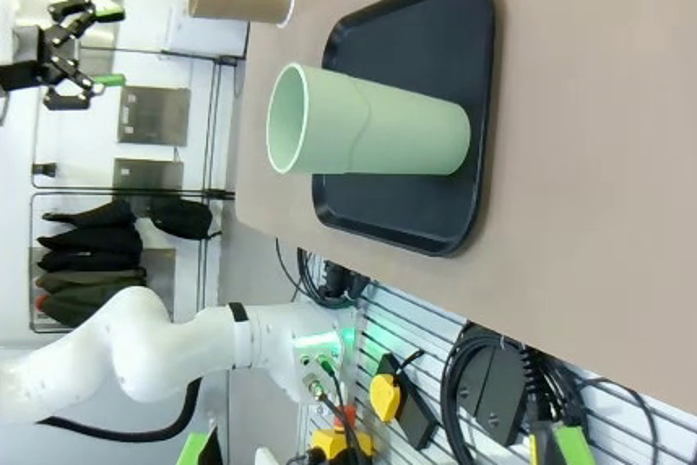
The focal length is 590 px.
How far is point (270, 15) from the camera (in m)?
0.884
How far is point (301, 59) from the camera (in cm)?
83.6
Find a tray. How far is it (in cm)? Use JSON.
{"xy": [423, 41], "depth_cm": 55.6}
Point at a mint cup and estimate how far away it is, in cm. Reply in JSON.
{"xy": [332, 122], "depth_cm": 42.0}
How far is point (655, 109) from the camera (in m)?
0.330
